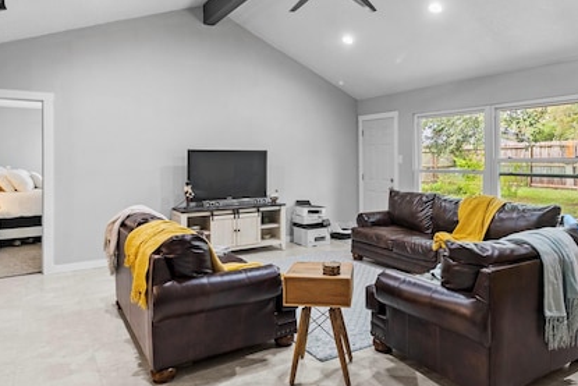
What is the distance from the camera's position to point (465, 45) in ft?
16.1

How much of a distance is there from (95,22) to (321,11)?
267 cm

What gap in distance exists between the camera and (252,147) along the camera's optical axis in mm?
6757

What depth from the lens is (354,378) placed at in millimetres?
2774

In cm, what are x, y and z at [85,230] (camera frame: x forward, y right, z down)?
(571, -243, 43)

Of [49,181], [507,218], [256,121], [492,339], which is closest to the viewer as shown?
[492,339]

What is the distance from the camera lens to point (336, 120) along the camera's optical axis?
7.48 meters

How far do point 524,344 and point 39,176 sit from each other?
26.7 ft

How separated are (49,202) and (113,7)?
2.35m

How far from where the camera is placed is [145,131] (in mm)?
5988

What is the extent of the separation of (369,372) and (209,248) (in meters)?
1.28

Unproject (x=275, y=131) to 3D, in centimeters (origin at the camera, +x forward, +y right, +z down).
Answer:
(692, -20, -96)

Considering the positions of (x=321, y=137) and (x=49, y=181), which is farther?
(x=321, y=137)

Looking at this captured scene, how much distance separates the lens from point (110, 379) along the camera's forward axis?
9.64 feet

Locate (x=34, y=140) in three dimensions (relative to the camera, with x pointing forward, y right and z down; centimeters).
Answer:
(925, -495, -107)

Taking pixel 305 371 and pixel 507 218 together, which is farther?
pixel 507 218

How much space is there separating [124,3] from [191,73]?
1438 millimetres

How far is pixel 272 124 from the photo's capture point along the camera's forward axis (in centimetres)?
689

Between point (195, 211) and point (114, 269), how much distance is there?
77.1 inches

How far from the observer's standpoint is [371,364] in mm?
2953

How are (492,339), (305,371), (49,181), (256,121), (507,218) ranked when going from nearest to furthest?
1. (492,339)
2. (305,371)
3. (507,218)
4. (49,181)
5. (256,121)

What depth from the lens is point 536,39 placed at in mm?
4352

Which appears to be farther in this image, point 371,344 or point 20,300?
point 20,300
